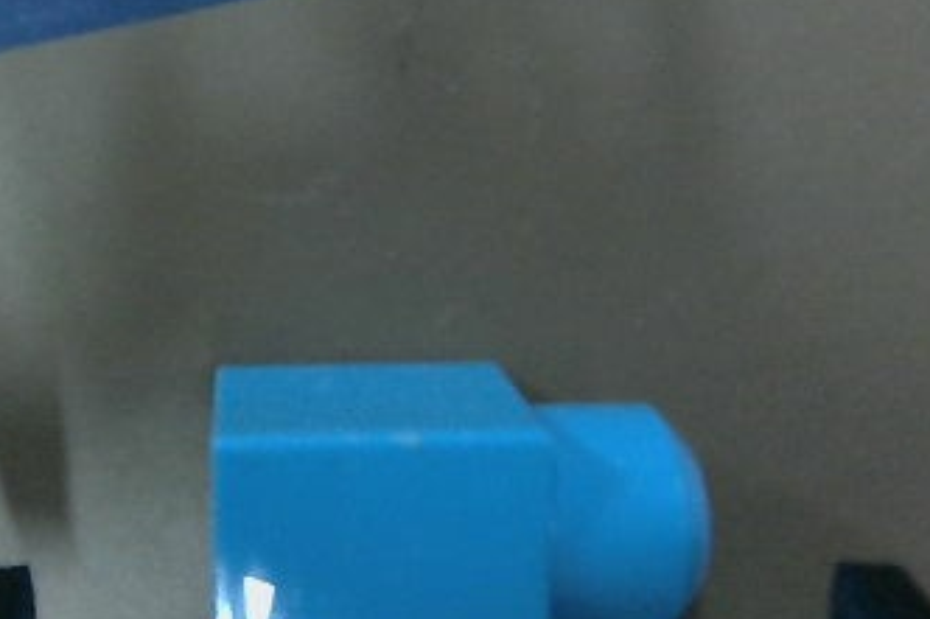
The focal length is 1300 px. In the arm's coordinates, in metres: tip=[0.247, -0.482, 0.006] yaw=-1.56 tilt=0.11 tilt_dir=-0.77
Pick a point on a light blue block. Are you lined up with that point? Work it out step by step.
Light blue block: at (390, 567)
Going straight down, the gripper lands at: (441, 588)
Error right in the picture ~ -0.008 m
Error up in the picture ~ 0.011 m
Picture right, in the arm's axes = (cos(yaw), sin(yaw)) = (cos(-1.56), sin(-1.56)) = (0.011, -1.000)
Picture up, in the arm's axes = (-sin(yaw), cos(yaw)) = (1.000, 0.011)
Move = error right * picture right + error up * picture up = -0.008 * (0.011, -1.000) + 0.011 * (1.000, 0.011) = (0.011, 0.008) m
New position = tip + move = (0.247, -0.482) + (0.011, 0.008) = (0.258, -0.474) m
Distance to move = sqrt(0.011**2 + 0.008**2) = 0.014 m
Lined up (within 0.02 m)? 0.014 < 0.02, so yes
